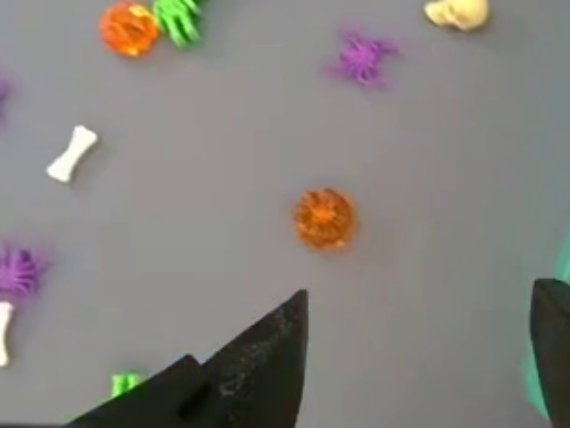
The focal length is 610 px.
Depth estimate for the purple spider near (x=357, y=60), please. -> around 254 millimetres
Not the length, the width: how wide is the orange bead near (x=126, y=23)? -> around 25 millimetres
